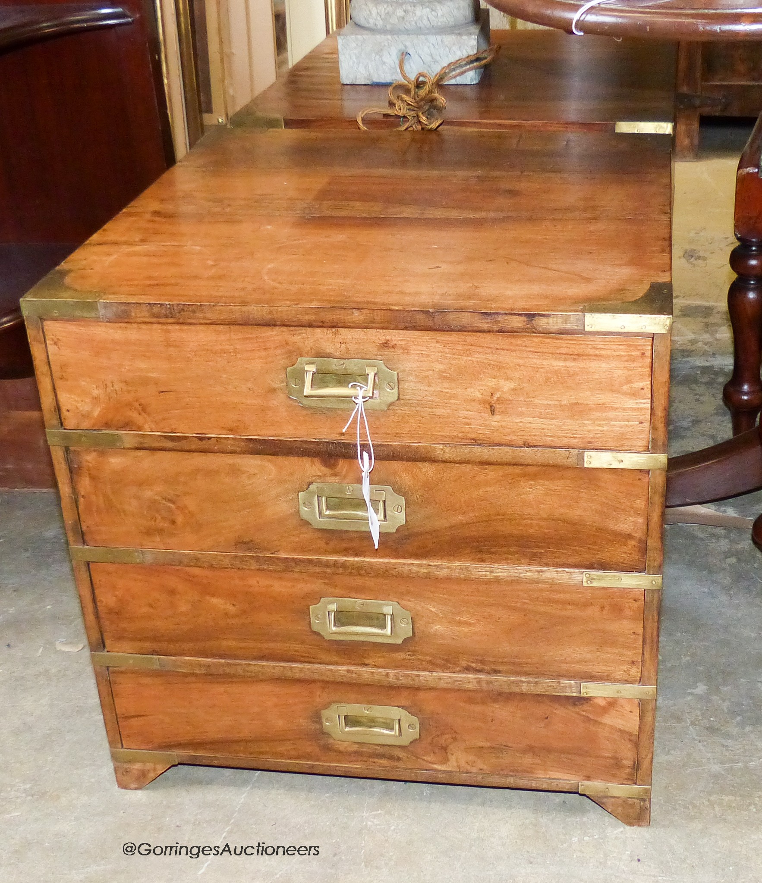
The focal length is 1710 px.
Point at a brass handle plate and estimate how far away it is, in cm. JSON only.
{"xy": [339, 381], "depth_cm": 148.8}
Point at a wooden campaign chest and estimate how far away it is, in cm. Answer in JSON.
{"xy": [458, 452], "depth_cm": 150.3}
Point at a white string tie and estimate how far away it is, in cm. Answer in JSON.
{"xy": [364, 455], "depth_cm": 151.5}
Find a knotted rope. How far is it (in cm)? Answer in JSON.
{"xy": [424, 94], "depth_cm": 192.7}
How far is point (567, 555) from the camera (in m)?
1.541
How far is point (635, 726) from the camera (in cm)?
160.8
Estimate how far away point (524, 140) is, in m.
1.866
